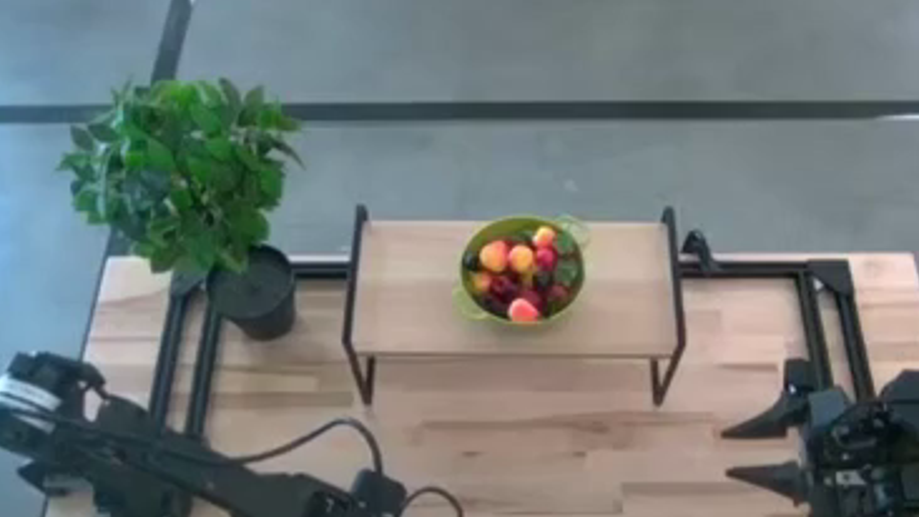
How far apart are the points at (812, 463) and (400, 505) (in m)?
0.46
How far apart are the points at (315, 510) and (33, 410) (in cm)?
25.9
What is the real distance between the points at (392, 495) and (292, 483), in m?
0.19
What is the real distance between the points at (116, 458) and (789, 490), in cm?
64.0
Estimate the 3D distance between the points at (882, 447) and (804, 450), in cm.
7.3
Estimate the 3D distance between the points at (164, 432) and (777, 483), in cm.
59.5
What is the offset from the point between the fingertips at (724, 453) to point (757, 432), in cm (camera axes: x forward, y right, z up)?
0.8, 3.7, 2.1
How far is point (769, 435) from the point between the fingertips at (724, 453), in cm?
5.8
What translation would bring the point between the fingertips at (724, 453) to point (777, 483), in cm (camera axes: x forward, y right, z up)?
-2.2, 4.8, -2.9
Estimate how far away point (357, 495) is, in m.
0.94
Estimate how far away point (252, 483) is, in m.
0.74
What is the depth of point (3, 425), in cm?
65.8
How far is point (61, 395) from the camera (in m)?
0.69
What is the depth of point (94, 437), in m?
0.66
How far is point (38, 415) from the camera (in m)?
0.68
